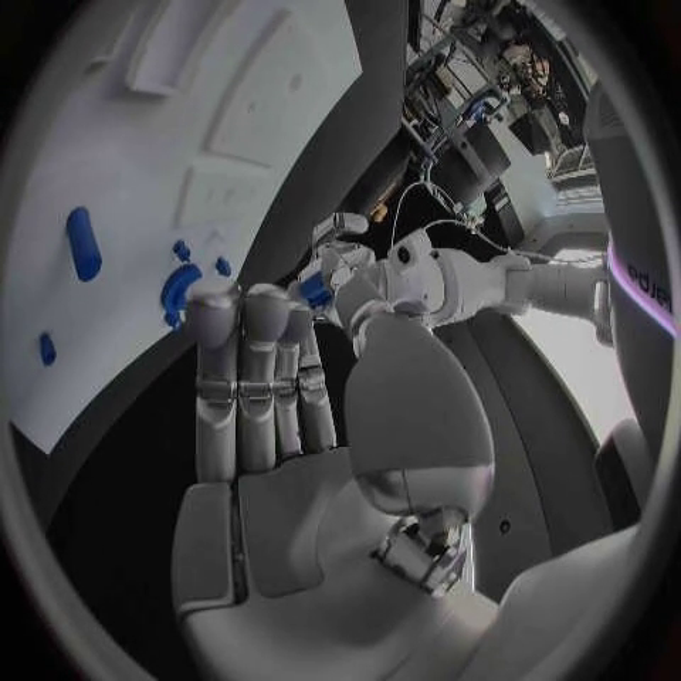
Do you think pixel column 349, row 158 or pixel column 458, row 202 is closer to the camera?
pixel column 349, row 158

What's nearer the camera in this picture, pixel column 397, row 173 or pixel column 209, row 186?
pixel column 209, row 186

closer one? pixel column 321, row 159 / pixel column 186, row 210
pixel column 186, row 210

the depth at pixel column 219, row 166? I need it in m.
0.128

